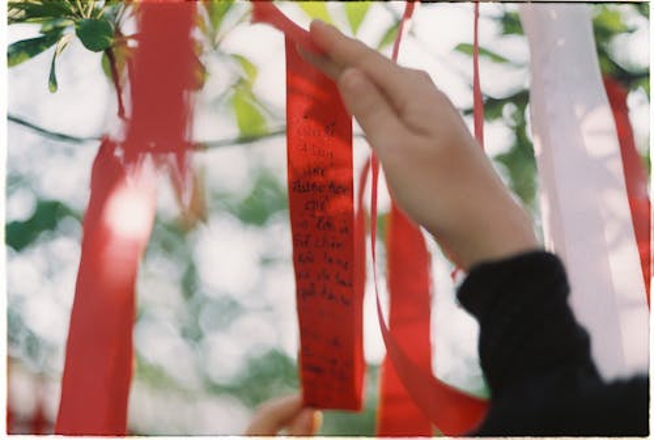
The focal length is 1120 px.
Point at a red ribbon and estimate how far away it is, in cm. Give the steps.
Pixel: (323, 236)
Endpoints: (289, 39), (336, 406)
Span in the image = sqrt((336 - 289)^2 + (406 - 39)^2) = 370 px
Actual span ≈ 26.0 cm
Depth = focal length * actual span / span in the image = 1120 * 26.0 / 370 = 78.7 cm
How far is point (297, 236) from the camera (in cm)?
79.4
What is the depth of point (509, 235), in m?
0.659
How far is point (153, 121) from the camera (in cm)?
91.3
